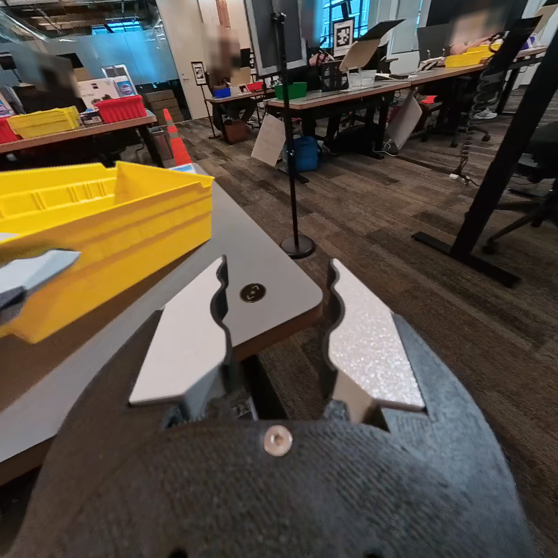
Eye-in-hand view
Input: distance camera the table at (256, 247)
Output: 37.8 centimeters
Input: How far is the thin black stand at (297, 244) from where the picture was taken?
Output: 154.3 centimeters
Input: Compare the round black disc at (253, 292) with the surface at (229, 532): which one is closer to the camera?
Output: the surface at (229, 532)
Input: hey which is further back, the surface at (550, 292) or the surface at (217, 352)
Output: the surface at (550, 292)
Input: If I'm looking through this camera, how far away is the surface at (511, 413)?
Output: 77.9 centimeters
